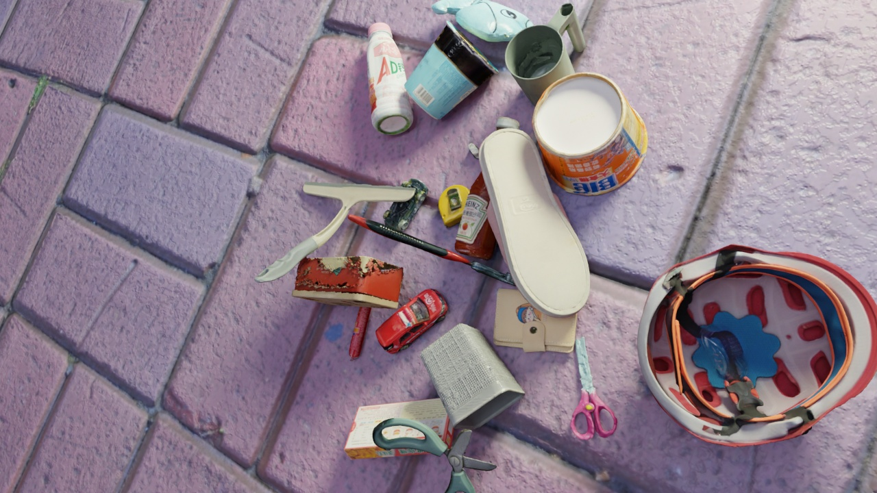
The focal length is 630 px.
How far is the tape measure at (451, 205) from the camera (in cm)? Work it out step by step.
Edge pixels: (460, 184), (446, 227)
Physical span across the line of sight ≈ 6.8 cm
Span in pixels = √((460 - 446)² + (227 - 184)²) = 45 px
Distance from the camera = focal length · physical span / span in pixels = 630 · 6.8 / 45 = 95.2 cm
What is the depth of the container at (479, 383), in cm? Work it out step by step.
Edge pixels: (437, 339), (494, 417)
Physical span across the line of sight ≈ 13.2 cm
Span in pixels = √((494 - 437)² + (417 - 339)²) = 97 px
Distance from the camera = focal length · physical span / span in pixels = 630 · 13.2 / 97 = 85.7 cm
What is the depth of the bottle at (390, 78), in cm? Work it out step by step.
Edge pixels: (382, 22), (394, 135)
Physical span across the line of sight ≈ 19.0 cm
Span in pixels = √((394 - 382)² + (135 - 22)²) = 114 px
Distance from the camera = focal length · physical span / span in pixels = 630 · 19.0 / 114 = 105.0 cm
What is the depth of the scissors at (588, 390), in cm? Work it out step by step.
Edge pixels: (575, 339), (613, 433)
Physical span across the line of sight ≈ 13.3 cm
Span in pixels = √((613 - 575)² + (433 - 339)²) = 101 px
Distance from the camera = focal length · physical span / span in pixels = 630 · 13.3 / 101 = 83.0 cm
